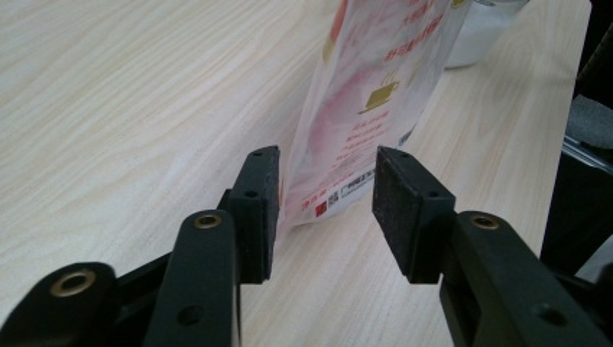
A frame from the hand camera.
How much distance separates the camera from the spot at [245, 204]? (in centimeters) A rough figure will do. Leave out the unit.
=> 8
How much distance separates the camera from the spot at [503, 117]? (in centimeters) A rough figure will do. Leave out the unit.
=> 27
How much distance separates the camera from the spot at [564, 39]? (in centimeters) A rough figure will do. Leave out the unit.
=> 35
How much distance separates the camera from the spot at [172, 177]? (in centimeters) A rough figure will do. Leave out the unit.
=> 20
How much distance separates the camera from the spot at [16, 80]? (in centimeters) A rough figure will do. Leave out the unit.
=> 21
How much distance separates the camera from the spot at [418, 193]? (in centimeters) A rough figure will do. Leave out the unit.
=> 8
